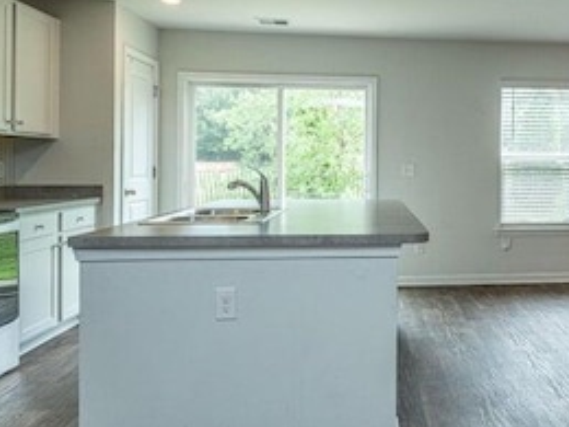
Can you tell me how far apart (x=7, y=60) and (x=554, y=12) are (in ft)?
12.4

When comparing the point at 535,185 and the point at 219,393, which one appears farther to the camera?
the point at 535,185

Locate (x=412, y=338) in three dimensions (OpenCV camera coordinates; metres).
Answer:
(0.88, 0.84, 4.01)

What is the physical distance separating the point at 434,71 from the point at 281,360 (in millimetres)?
3794

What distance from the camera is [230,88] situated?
18.7 ft

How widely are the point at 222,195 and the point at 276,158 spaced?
1.95 feet

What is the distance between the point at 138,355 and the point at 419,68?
390cm

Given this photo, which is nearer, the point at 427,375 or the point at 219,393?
the point at 219,393

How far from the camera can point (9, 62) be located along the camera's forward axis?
4342 millimetres

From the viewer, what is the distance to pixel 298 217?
9.65ft

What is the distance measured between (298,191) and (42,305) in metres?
2.22

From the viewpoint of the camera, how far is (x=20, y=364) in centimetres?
402

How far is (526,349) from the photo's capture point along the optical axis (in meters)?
3.60

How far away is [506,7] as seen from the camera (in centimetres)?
410

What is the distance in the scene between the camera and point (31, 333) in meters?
4.21

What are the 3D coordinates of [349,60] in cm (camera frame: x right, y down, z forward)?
(62, -144, 551)

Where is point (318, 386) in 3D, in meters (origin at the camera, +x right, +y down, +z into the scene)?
(0.16, 0.68, 2.47)

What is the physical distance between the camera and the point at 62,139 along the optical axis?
4.95 metres

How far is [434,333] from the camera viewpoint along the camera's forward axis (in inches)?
160

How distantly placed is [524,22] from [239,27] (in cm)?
248

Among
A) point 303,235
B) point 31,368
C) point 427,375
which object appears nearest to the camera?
point 303,235

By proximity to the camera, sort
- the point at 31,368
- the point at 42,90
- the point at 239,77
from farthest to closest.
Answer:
1. the point at 239,77
2. the point at 42,90
3. the point at 31,368
